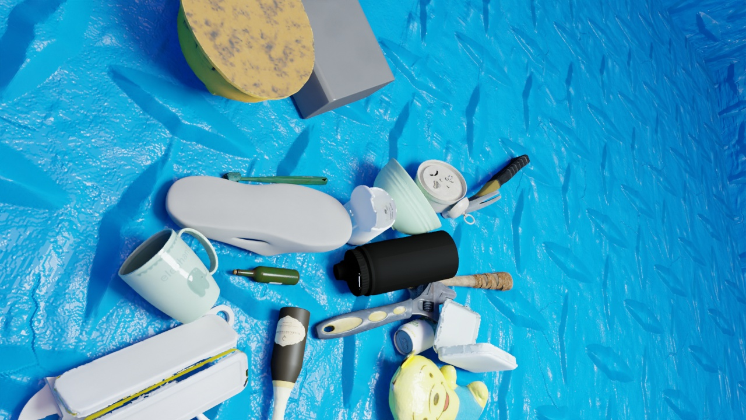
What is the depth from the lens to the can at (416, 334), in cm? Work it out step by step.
Edges: (393, 337), (434, 337)
Physical size parallel to the image plane ≈ 7.2 cm
Apparent size = 434 - 393 = 41 px
Focal length ≈ 530 px
Depth = focal length * physical size / apparent size = 530 * 7.2 / 41 = 93.1 cm
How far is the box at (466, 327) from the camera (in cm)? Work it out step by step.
Edges: (438, 357), (515, 358)
Physical size parallel to the image plane ≈ 13.8 cm
Apparent size = sqrt((515 - 438)^2 + (358 - 357)^2) = 77 px
Depth = focal length * physical size / apparent size = 530 * 13.8 / 77 = 95.0 cm
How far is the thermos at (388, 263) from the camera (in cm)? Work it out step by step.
Edges: (334, 275), (457, 251)
Physical size parallel to the image plane ≈ 21.1 cm
Apparent size = sqrt((457 - 334)^2 + (275 - 251)^2) = 125 px
Depth = focal length * physical size / apparent size = 530 * 21.1 / 125 = 89.5 cm
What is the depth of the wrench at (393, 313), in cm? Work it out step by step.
Edges: (320, 338), (455, 292)
Physical size parallel to the image plane ≈ 23.7 cm
Apparent size = sqrt((455 - 320)^2 + (338 - 292)^2) = 143 px
Depth = focal length * physical size / apparent size = 530 * 23.7 / 143 = 87.8 cm
